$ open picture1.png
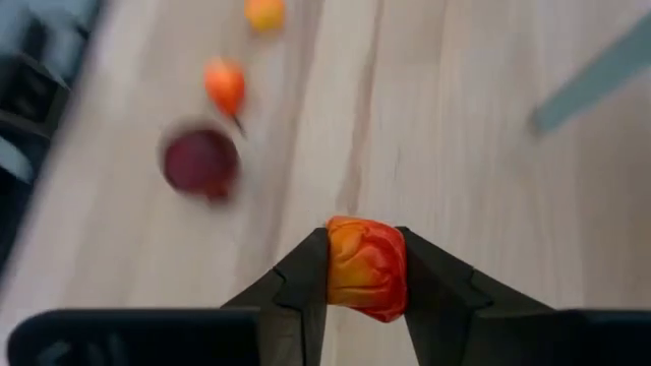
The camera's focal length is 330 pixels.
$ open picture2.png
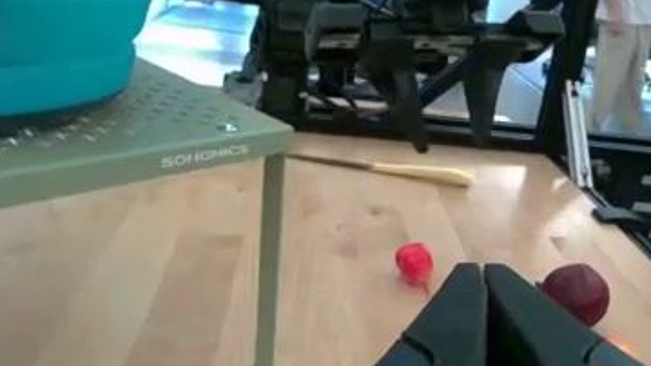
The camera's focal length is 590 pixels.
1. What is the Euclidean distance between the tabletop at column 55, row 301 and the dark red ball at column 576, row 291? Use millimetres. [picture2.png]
343
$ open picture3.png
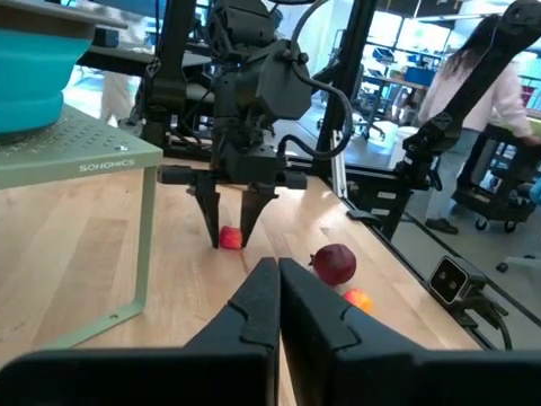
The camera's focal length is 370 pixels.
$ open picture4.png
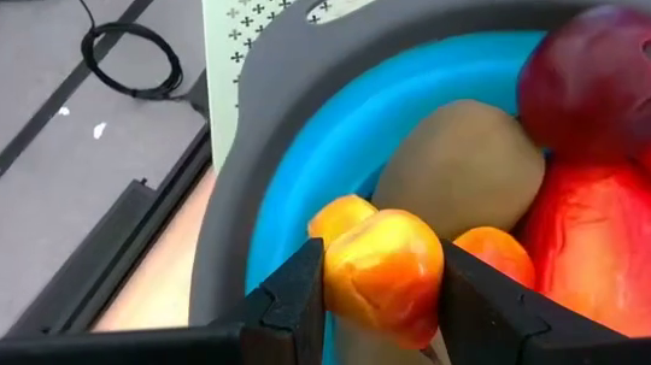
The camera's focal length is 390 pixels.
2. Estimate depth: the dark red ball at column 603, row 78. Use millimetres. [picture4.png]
105
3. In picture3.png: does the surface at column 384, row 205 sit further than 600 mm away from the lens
Yes
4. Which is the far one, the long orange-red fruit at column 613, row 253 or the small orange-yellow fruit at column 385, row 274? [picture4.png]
long orange-red fruit
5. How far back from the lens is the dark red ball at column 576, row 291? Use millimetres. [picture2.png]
390
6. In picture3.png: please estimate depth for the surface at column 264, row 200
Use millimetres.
457
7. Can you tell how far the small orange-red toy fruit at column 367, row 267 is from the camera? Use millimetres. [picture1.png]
88
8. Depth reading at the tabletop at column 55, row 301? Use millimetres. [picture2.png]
402
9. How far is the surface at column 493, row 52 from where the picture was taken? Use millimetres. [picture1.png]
242
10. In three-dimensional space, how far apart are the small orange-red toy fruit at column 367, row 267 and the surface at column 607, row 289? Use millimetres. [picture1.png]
195
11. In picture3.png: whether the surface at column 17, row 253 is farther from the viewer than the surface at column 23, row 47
Yes
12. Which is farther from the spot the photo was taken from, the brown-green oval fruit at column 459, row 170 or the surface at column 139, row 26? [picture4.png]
surface at column 139, row 26
